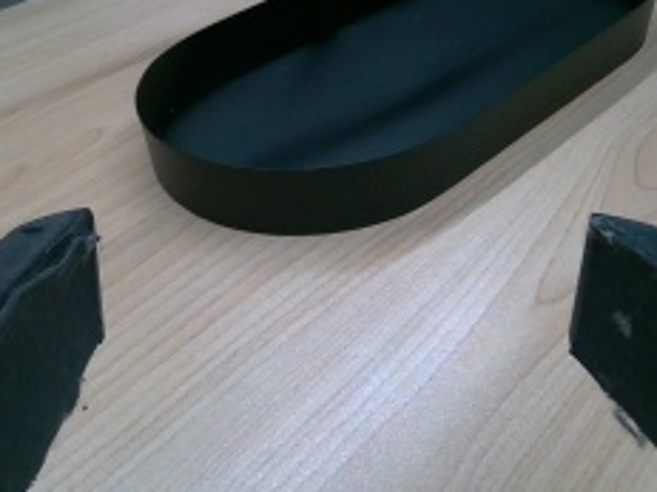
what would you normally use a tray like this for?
it's normally used for holding or organizing small items.
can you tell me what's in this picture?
a black tray with rounded ends sits on a light wood-grain surface, with two dark gripper fingers at the left and right edges.
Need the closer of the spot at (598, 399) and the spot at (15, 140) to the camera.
the spot at (598, 399)
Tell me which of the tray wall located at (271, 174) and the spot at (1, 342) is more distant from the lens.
the tray wall located at (271, 174)
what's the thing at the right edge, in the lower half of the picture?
a dark, worn gripper finger
